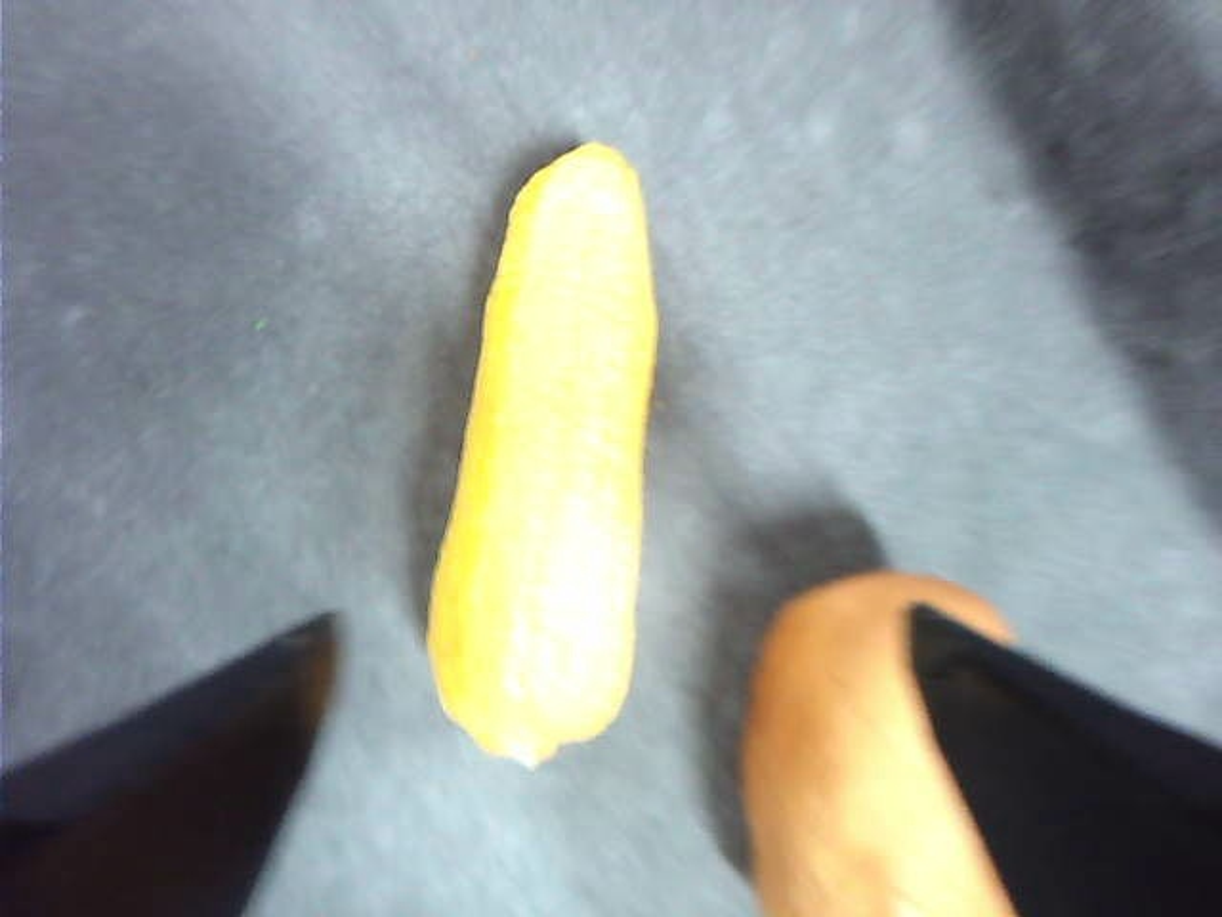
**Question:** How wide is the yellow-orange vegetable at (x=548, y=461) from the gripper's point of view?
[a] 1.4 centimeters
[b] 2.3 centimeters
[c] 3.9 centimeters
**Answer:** c

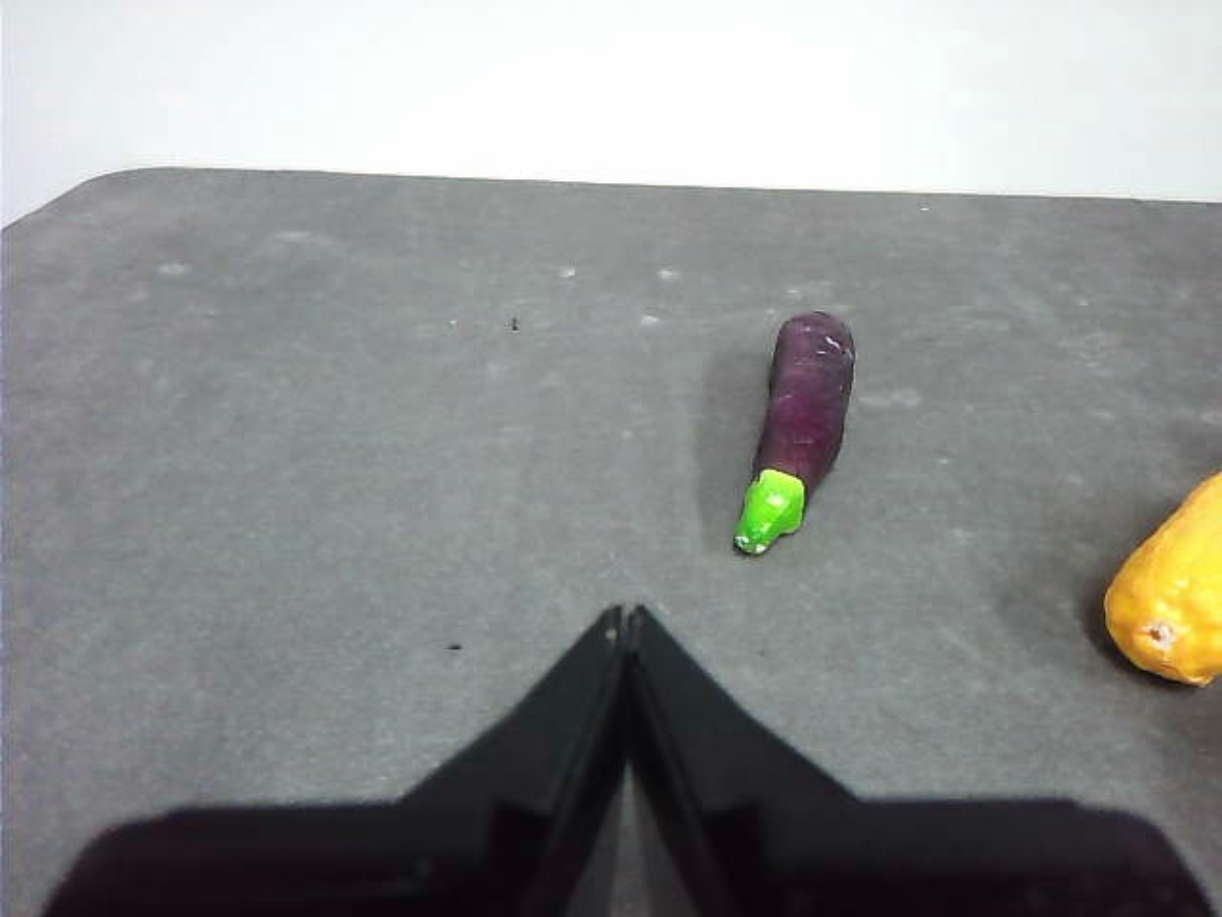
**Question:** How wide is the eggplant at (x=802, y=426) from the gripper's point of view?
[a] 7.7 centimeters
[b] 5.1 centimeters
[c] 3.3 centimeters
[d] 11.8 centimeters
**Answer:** c

